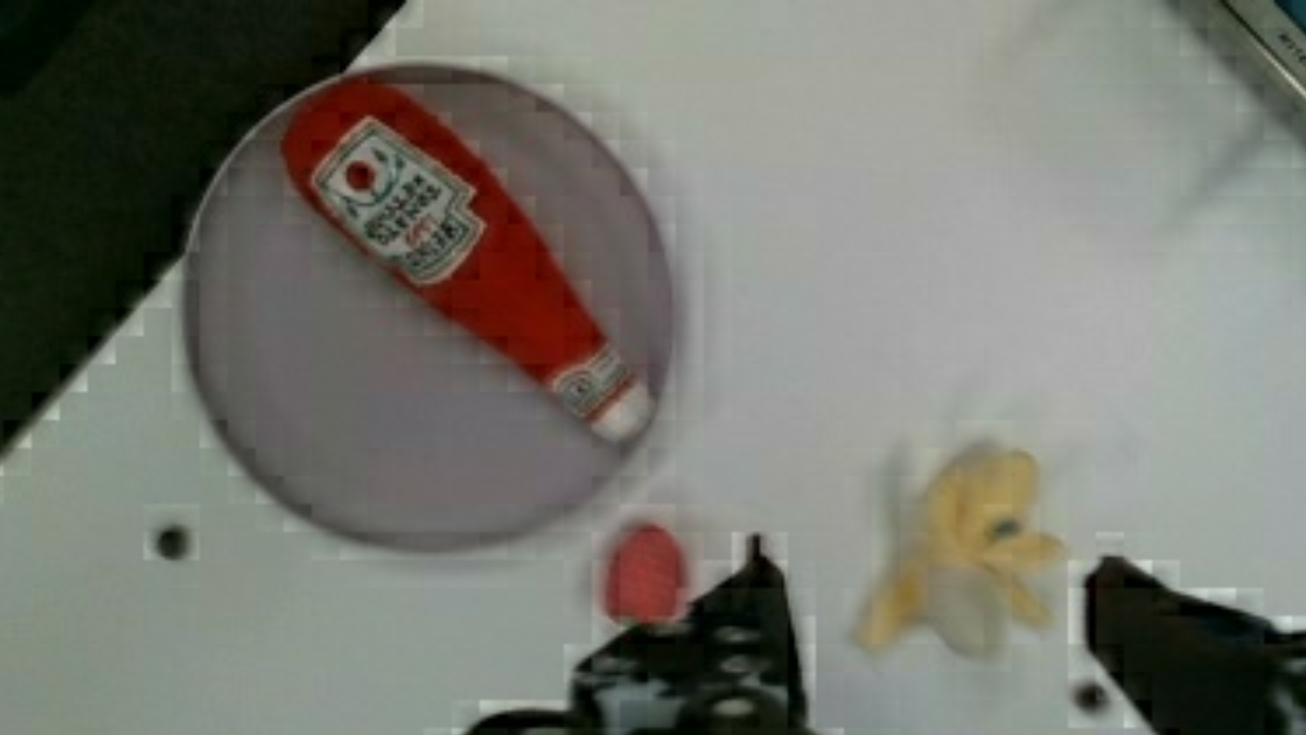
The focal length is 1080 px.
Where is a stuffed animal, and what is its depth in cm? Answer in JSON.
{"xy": [968, 554], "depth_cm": 57.0}
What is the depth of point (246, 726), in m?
0.564
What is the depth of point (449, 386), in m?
0.564
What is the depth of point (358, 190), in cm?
52.1
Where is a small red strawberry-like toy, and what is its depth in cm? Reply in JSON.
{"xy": [645, 572], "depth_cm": 55.8}
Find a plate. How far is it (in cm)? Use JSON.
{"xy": [327, 421], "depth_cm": 56.3}
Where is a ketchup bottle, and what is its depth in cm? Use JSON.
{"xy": [467, 246], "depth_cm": 52.3}
